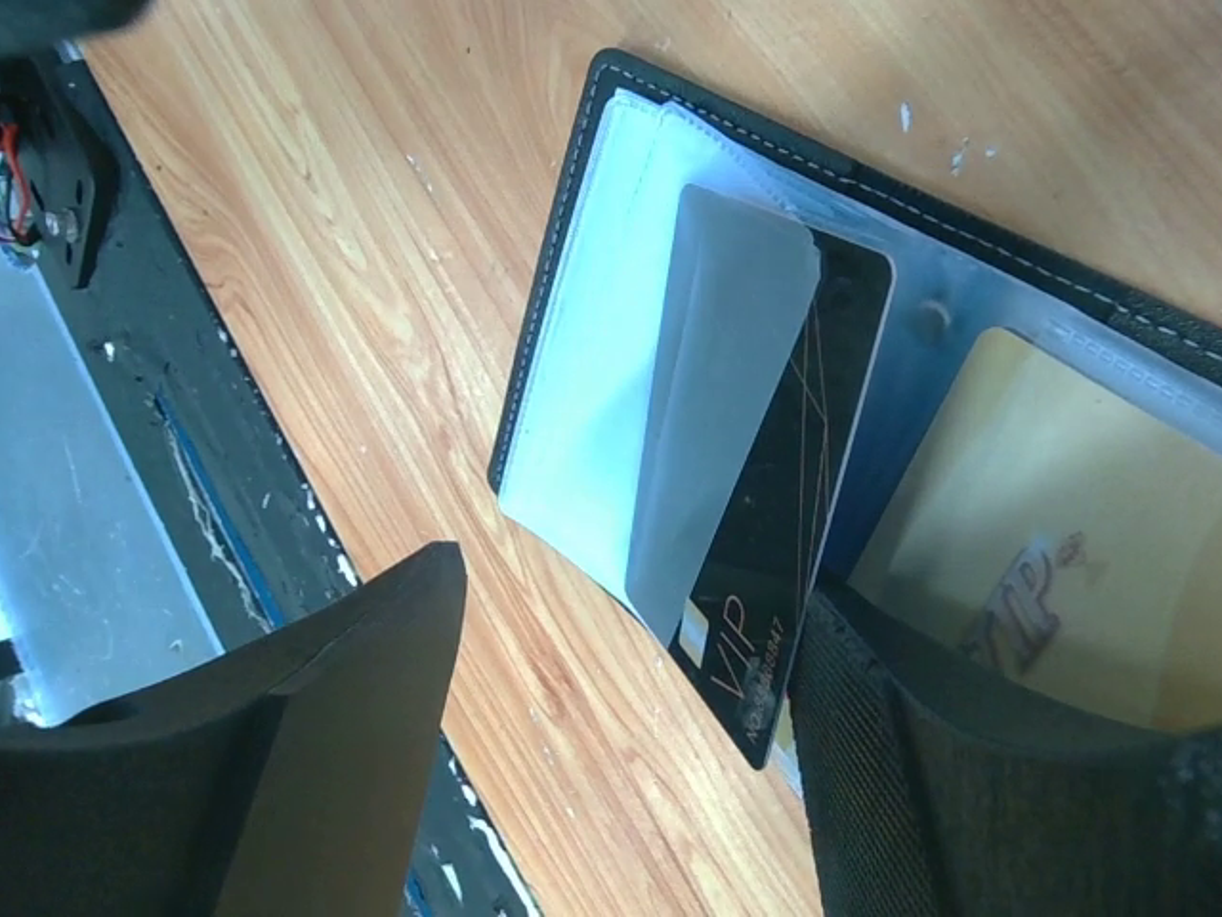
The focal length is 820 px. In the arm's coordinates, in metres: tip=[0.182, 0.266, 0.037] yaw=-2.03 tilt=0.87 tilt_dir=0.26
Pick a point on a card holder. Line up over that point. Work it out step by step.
Card holder: pixel (768, 297)
Where the gripper would land: (636, 551)
Error right in the image ≈ 0.027 m
Error up in the image ≈ 0.048 m
Image right, in the arm's axes = (cos(yaw), sin(yaw)) = (cos(-2.03), sin(-2.03)) = (-0.443, -0.896)
Image up, in the arm's axes = (-sin(yaw), cos(yaw)) = (0.896, -0.443)
Move = error right × image right + error up × image up = 0.027 × (-0.443, -0.896) + 0.048 × (0.896, -0.443) = (0.031, -0.045) m
Goal = tip + move = (0.182, 0.266) + (0.031, -0.045) = (0.213, 0.221) m
Distance to move = √(0.031² + (-0.045)²) = 0.055 m
Lined up already (within 0.02 m)? 0.055 ≥ 0.02, so no
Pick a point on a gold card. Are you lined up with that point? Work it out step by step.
Gold card: pixel (1083, 549)
Where the gripper would land: (636, 551)
Error right in the image ≈ 0.073 m
Error up in the image ≈ 0.017 m
Image right, in the arm's axes = (cos(yaw), sin(yaw)) = (cos(-2.03), sin(-2.03)) = (-0.443, -0.896)
Image up, in the arm's axes = (-sin(yaw), cos(yaw)) = (0.896, -0.443)
Move = error right × image right + error up × image up = 0.073 × (-0.443, -0.896) + 0.017 × (0.896, -0.443) = (-0.017, -0.073) m
Goal = tip + move = (0.182, 0.266) + (-0.017, -0.073) = (0.165, 0.193) m
Distance to move = √((-0.017)² + (-0.073)²) = 0.075 m
Lined up (within 0.02 m)? 0.075 ≥ 0.02, so no
